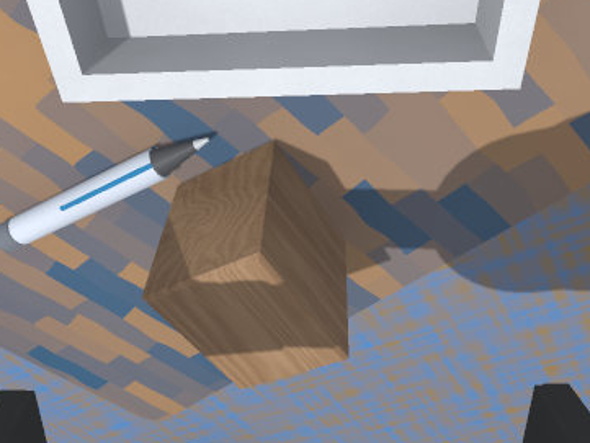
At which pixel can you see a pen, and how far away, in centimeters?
(93, 193), 17.3 centimeters

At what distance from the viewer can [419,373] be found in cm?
24.3

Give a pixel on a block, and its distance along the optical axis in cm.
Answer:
(252, 270), 13.5 cm

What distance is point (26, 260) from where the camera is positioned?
0.681ft

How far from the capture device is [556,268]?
199 millimetres

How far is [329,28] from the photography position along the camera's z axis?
0.467 feet

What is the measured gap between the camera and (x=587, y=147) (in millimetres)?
166

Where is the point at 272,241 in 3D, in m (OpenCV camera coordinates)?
(-0.006, 0.005, 0.140)

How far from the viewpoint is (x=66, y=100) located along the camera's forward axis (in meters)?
0.136

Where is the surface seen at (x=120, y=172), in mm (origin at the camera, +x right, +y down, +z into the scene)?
(-52, -15, 169)

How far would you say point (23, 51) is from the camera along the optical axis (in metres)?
0.153

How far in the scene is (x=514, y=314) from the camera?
215mm
